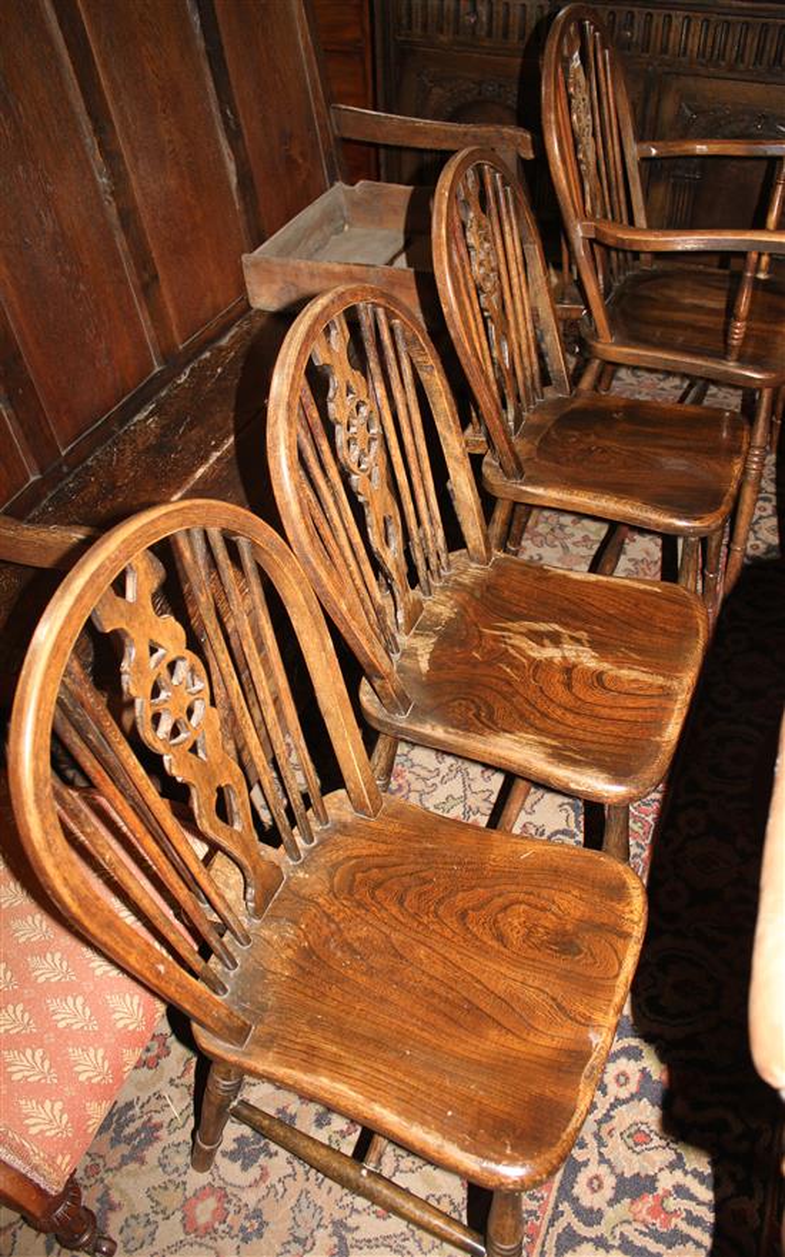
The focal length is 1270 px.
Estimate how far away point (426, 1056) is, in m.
1.285
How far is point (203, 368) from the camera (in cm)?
216.9
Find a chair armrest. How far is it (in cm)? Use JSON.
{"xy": [426, 131], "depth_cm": 239.7}
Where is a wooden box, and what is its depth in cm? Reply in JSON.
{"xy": [348, 247], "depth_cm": 251.8}
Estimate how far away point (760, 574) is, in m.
2.257
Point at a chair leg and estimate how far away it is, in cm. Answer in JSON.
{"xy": [750, 487], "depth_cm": 207.9}
